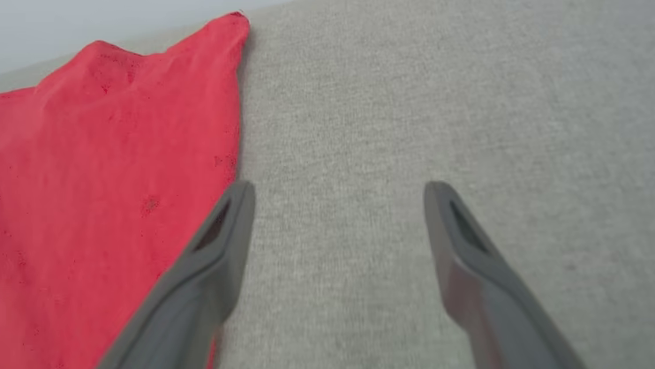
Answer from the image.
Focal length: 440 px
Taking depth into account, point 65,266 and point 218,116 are 10.8cm apart.
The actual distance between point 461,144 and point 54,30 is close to 55.0cm.
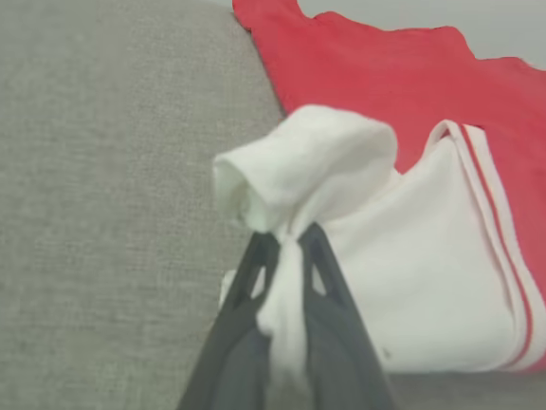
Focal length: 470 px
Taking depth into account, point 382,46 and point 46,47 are 22.3cm apart.
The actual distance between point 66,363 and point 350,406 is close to 11.3cm.
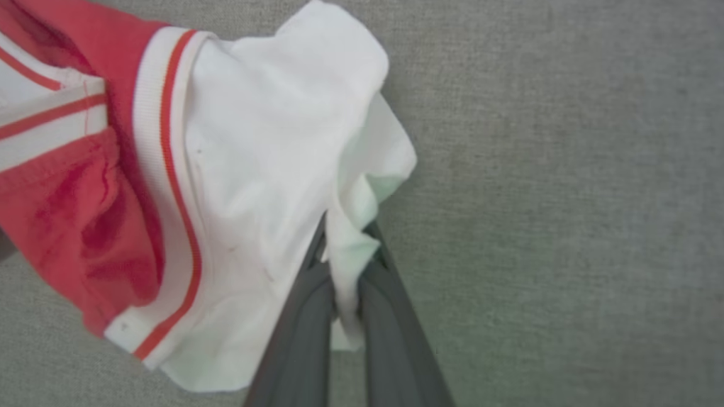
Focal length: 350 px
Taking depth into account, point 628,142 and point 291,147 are 11.4cm apart.
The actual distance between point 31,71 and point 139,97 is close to 4.2cm.
